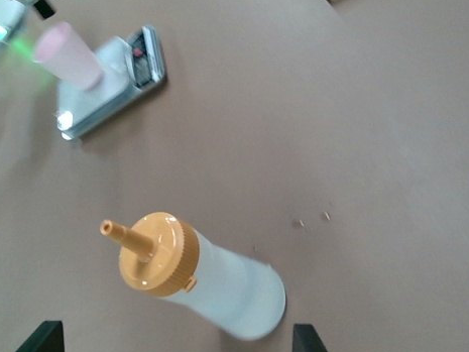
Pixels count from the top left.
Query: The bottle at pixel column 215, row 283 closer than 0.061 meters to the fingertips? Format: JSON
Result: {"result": false}
